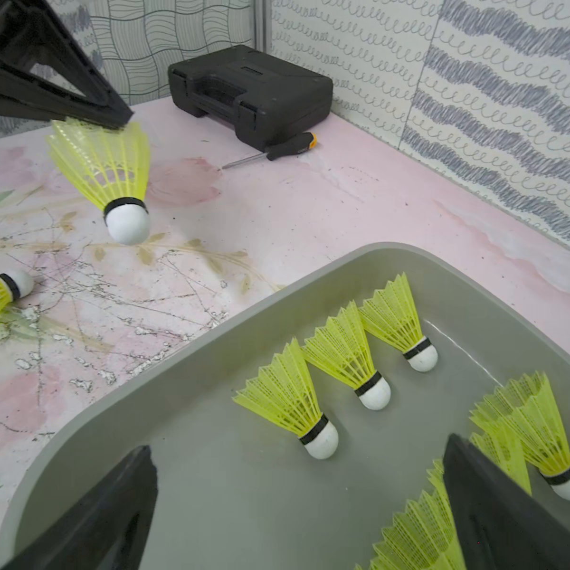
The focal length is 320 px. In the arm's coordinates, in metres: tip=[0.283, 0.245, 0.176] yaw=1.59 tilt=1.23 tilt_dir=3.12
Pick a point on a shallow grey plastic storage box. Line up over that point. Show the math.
Shallow grey plastic storage box: pixel (256, 505)
Spot straight below the gripper: (272, 538)
Offset right in the image ≈ -0.012 m
Offset up in the image ≈ 0.017 m
Image right, in the arm's axes = (cos(yaw), sin(yaw)) = (cos(1.59), sin(1.59)) = (-0.019, 1.000)
Image up, in the arm's axes = (-sin(yaw), cos(yaw)) = (-1.000, -0.019)
Move = offset right × image right + offset up × image up = -0.012 × (-0.019, 1.000) + 0.017 × (-1.000, -0.019) = (-0.017, -0.012) m
Target = tip + move = (0.283, 0.245) + (-0.017, -0.012) = (0.266, 0.233) m
Distance to move = √((-0.017)² + (-0.012)²) = 0.021 m
Lined up already (within 0.02 m)? 0.021 ≥ 0.02, so no
